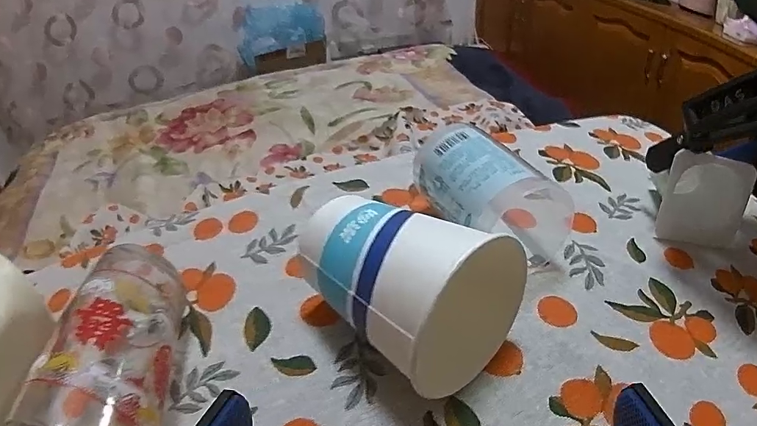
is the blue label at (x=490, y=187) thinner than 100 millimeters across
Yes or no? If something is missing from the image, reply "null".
yes
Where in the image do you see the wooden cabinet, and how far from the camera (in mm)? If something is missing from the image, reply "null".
(x=619, y=51), 1360 millimeters
